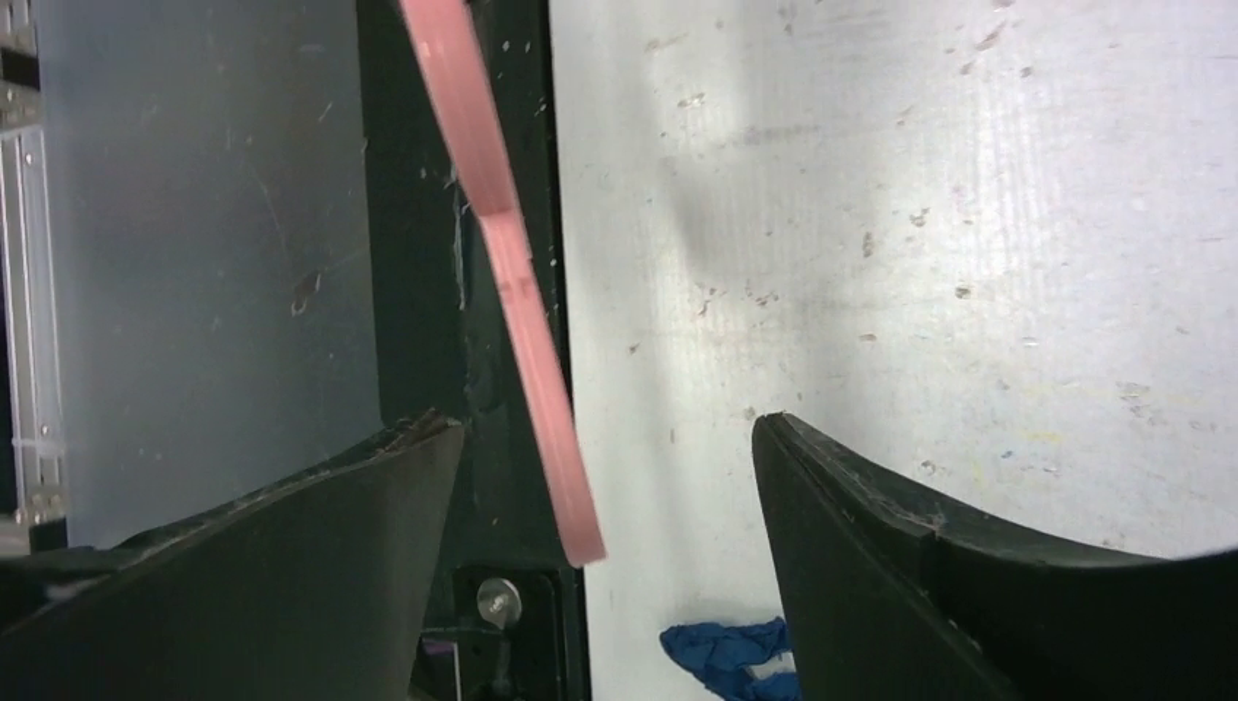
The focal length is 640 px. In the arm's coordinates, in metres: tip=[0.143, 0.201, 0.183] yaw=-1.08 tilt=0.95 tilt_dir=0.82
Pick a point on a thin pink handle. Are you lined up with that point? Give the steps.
Thin pink handle: at (483, 149)
Where the gripper would land if lowered vertically: (601, 427)
Error right in the picture: about -0.014 m
Error up in the picture: about 0.059 m
Picture right, in the arm's axes = (cos(yaw), sin(yaw)) = (cos(-1.08), sin(-1.08)) = (0.471, -0.882)
Picture up, in the arm's axes = (-sin(yaw), cos(yaw)) = (0.882, 0.471)
Move = error right * picture right + error up * picture up = -0.014 * (0.471, -0.882) + 0.059 * (0.882, 0.471) = (0.045, 0.040) m
Target = tip + move = (0.143, 0.201) + (0.045, 0.040) = (0.188, 0.241) m
Length of the move = sqrt(0.045^2 + 0.040^2) = 0.060 m
Lined up (within 0.02 m)? 0.060 >= 0.02, so no
